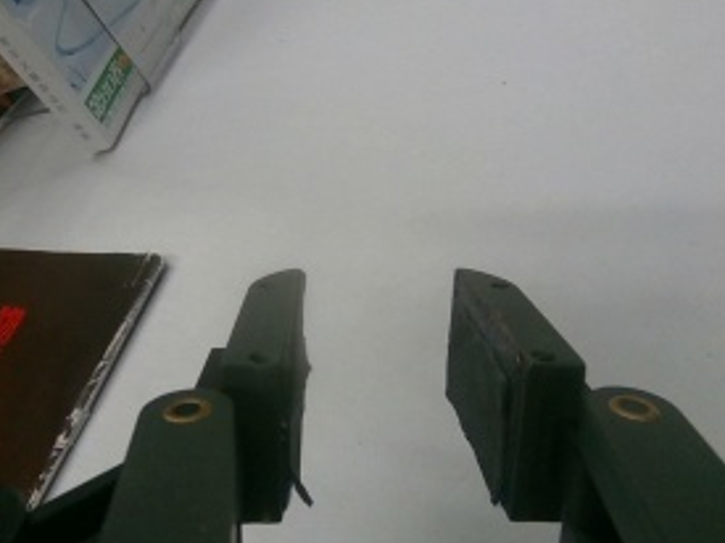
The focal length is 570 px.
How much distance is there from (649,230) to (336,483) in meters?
0.111

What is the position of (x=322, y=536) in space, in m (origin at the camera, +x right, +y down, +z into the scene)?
(-0.010, 0.068, 0.145)

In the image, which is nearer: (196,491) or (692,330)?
(196,491)

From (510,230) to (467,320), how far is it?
9.1cm

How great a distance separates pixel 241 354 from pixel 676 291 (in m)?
0.123

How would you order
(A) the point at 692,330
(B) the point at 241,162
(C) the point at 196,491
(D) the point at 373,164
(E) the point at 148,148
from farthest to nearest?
1. (E) the point at 148,148
2. (B) the point at 241,162
3. (D) the point at 373,164
4. (A) the point at 692,330
5. (C) the point at 196,491

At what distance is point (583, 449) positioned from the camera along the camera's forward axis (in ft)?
0.235

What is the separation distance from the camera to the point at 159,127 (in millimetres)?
293

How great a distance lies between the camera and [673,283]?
153 mm

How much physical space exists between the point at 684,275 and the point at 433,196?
0.080 meters

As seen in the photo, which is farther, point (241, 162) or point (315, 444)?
point (241, 162)

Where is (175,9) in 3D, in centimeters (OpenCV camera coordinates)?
(-11.3, -15.7, 33.7)

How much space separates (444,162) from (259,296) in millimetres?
129

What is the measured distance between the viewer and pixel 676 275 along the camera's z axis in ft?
0.507

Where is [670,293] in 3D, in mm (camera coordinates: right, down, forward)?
(79, 6, 152)

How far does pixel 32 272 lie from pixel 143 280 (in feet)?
0.237

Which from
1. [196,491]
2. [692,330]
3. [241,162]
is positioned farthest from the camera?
[241,162]

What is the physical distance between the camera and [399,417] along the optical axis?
0.516 ft

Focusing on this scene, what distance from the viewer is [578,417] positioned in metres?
0.074

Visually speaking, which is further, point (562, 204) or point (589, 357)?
point (562, 204)

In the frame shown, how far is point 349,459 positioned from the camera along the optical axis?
155mm

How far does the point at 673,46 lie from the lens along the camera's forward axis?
20.1 cm

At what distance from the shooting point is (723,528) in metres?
0.054
